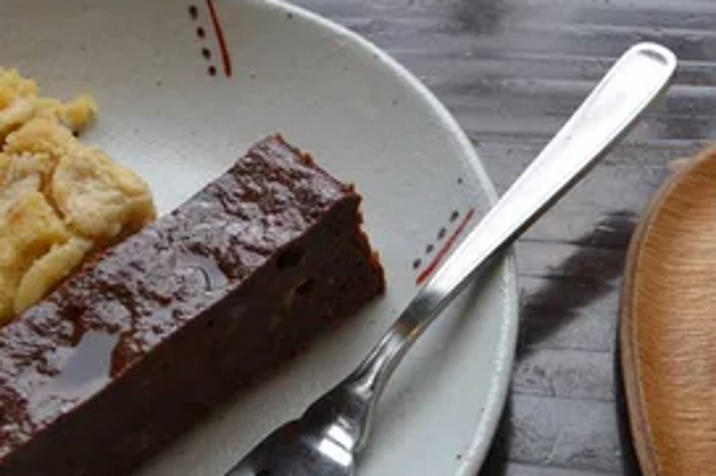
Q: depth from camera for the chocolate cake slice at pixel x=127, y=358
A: 34.7 centimetres.
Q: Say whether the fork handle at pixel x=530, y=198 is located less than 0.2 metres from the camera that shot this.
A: Nope.
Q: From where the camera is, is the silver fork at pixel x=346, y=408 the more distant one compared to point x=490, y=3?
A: Nope.
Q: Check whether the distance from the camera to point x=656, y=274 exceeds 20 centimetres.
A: Yep.
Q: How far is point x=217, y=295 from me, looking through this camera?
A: 35.6 centimetres.
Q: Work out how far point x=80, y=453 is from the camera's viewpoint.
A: 34.6 centimetres.
